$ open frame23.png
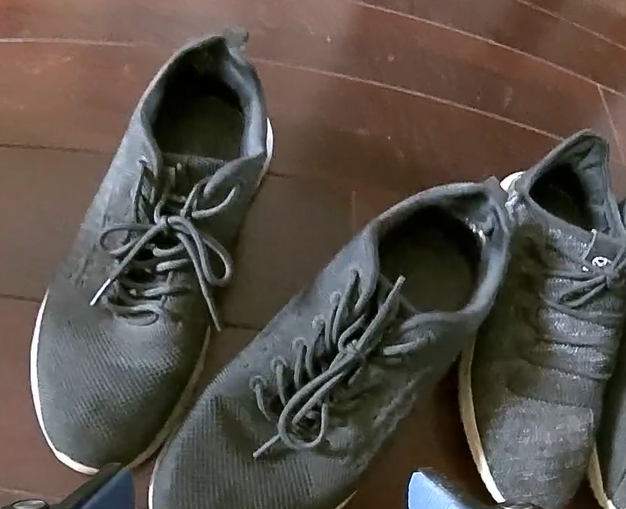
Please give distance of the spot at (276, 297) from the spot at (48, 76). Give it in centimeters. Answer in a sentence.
The distance separating the spot at (276, 297) and the spot at (48, 76) is roughly 25.0 cm.
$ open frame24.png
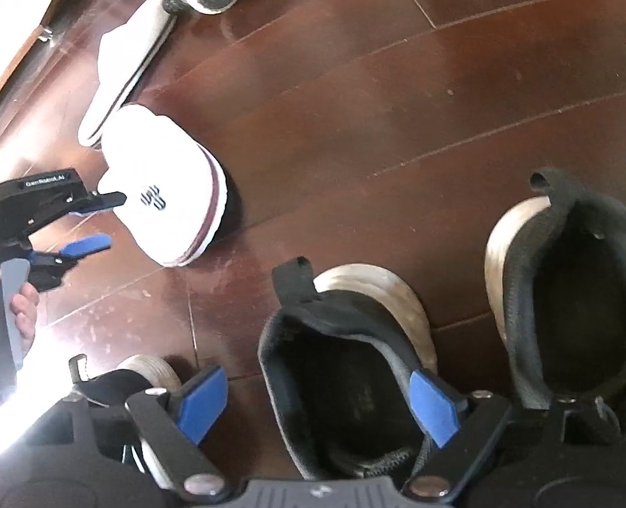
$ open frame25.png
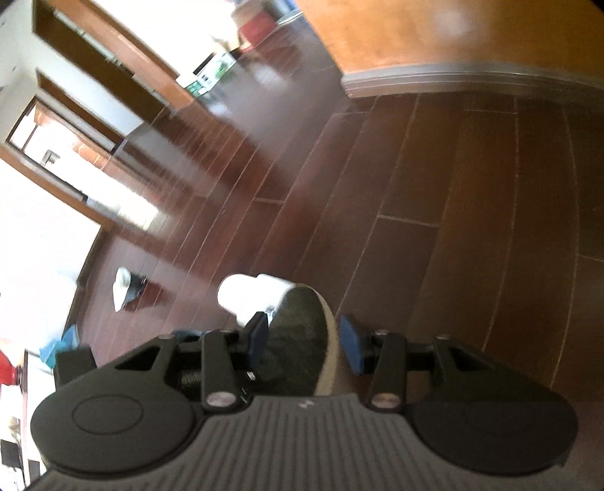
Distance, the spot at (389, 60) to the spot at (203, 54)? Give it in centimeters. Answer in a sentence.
The 3D distance between the spot at (389, 60) and the spot at (203, 54) comes to 167.7 cm.
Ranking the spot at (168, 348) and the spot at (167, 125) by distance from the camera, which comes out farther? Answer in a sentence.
Comparing the spot at (168, 348) with the spot at (167, 125), the object at greater depth is the spot at (167, 125).
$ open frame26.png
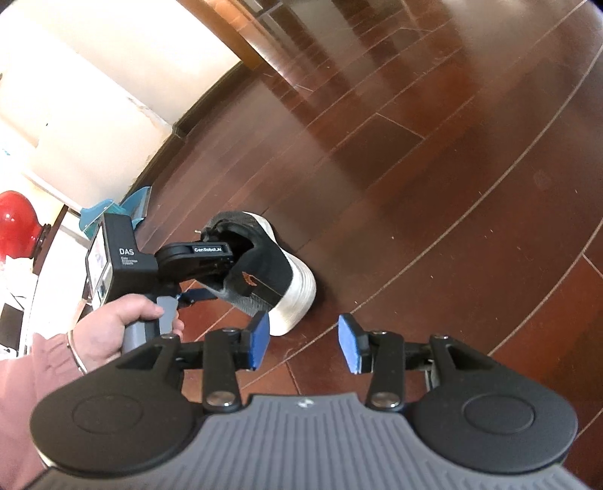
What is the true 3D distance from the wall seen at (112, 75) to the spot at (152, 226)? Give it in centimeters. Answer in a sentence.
The distance separating the wall seen at (112, 75) and the spot at (152, 226) is roughly 66.0 cm.
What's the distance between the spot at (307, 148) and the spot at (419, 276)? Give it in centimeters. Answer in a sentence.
The distance separating the spot at (307, 148) and the spot at (419, 276) is roughly 31.3 cm.
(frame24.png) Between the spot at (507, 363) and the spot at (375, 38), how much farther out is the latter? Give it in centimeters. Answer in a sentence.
Along the optical axis, the spot at (375, 38) is offset behind the spot at (507, 363) by 8.6 cm.
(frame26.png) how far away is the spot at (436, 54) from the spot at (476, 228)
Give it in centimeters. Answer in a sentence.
Between the spot at (476, 228) and the spot at (436, 54), the distance is 37.9 cm.
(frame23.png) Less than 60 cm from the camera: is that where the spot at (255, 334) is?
yes
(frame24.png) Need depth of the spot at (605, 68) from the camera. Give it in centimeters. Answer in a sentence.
The spot at (605, 68) sits 19.8 cm from the camera.
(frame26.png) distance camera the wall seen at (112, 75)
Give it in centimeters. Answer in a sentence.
The wall seen at (112, 75) lies at roughly 74.3 cm from the camera.
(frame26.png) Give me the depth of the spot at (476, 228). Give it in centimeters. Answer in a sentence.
The spot at (476, 228) sits 24.5 cm from the camera.
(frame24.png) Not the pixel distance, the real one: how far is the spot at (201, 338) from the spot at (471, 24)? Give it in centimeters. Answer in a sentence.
In the real scene, the spot at (201, 338) and the spot at (471, 24) are separated by 34.3 cm, point to point.
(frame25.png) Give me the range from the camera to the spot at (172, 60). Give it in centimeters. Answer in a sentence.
Along the camera's viewing axis, the spot at (172, 60) is 145.0 cm out.
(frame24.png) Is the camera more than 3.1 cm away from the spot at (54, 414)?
yes
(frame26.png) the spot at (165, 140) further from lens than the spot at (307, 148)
yes
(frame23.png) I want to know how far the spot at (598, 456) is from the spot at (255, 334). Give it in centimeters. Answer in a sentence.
The actual distance between the spot at (598, 456) and the spot at (255, 334) is close to 22.6 cm.
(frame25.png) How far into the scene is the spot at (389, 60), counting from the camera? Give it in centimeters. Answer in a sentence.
In camera coordinates, the spot at (389, 60) has a depth of 54.9 cm.
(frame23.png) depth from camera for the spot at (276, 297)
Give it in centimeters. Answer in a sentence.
The spot at (276, 297) sits 33.8 cm from the camera.
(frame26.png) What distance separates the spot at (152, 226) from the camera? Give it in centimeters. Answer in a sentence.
The photo places the spot at (152, 226) at a depth of 78.9 cm.
